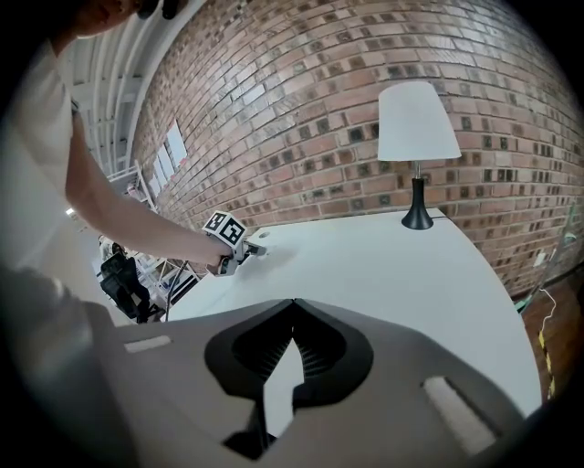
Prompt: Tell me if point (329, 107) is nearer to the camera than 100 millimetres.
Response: no

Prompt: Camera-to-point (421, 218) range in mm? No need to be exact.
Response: It's roughly 305 millimetres from the lens.

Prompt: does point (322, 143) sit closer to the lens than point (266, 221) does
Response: yes

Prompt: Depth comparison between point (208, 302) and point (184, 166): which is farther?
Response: Point (184, 166) is the more distant one.

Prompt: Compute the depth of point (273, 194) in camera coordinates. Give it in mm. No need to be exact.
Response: 619 millimetres.

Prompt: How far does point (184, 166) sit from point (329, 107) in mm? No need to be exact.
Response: About 999 millimetres.

